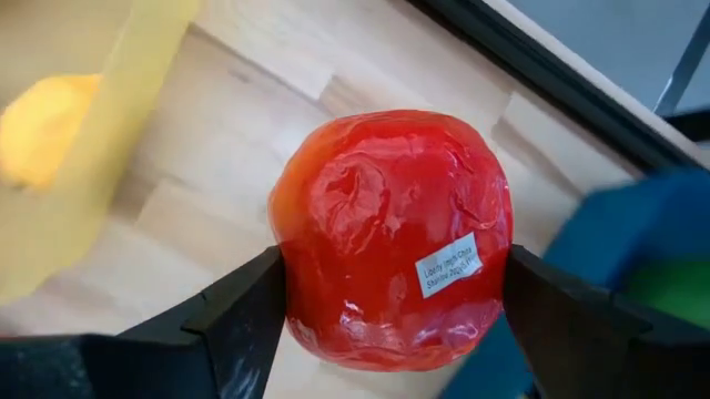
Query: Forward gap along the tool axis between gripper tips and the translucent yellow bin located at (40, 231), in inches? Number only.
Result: 2.0
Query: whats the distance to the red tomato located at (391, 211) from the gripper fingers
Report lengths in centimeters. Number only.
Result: 2.8
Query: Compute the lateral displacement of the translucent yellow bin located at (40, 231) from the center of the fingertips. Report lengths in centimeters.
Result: left 15.7
